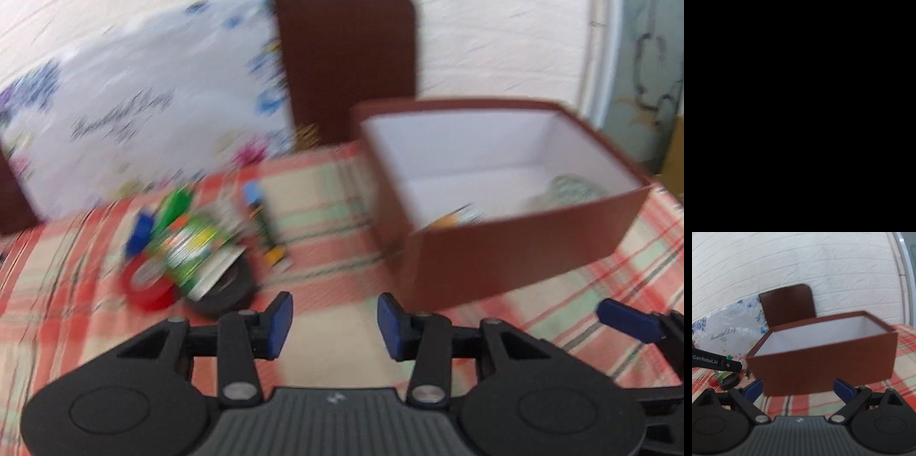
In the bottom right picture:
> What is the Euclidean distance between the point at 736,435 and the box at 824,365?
0.172 m
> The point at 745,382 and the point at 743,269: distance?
0.454 m
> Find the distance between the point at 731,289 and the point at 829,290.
0.418 m
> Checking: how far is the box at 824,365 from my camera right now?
0.199 m
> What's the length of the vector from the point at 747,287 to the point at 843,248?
0.441 m
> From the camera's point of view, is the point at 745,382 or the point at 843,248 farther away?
The point at 843,248
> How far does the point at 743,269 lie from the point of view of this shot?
0.436 m
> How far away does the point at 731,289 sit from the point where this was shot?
0.463 m
